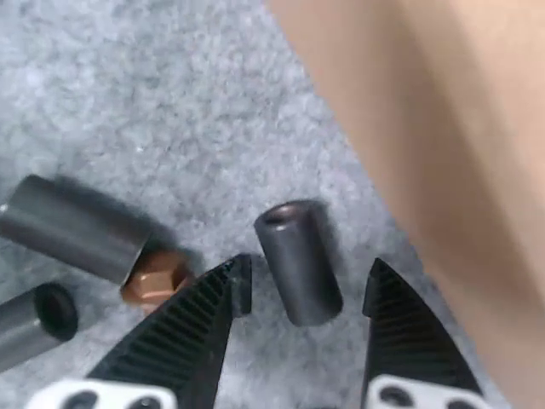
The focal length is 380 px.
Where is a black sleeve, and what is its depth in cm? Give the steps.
Location: (298, 260)
Endpoints: (285, 202), (321, 324)
Size in pixels = sqrt((321 - 285)^2 + (324 - 202)^2) = 127 px
Actual size ≈ 3.8 cm
Depth = focal length * actual size / size in pixels = 380 * 3.8 / 127 = 11.4 cm
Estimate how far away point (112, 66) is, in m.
0.10
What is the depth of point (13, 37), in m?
0.10
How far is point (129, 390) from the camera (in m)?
0.07
